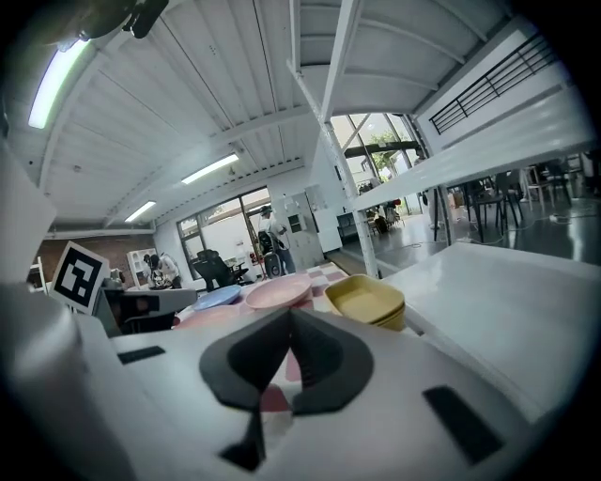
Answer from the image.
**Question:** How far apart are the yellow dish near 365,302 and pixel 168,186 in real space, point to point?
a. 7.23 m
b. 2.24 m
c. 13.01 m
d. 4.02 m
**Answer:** d. 4.02 m

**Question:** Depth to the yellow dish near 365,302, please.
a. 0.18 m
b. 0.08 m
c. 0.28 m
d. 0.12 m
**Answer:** c. 0.28 m

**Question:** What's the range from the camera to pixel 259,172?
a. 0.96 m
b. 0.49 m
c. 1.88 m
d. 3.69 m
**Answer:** d. 3.69 m

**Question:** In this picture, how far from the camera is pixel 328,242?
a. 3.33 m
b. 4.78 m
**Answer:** a. 3.33 m

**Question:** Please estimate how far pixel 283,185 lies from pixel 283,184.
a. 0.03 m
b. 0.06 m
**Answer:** a. 0.03 m

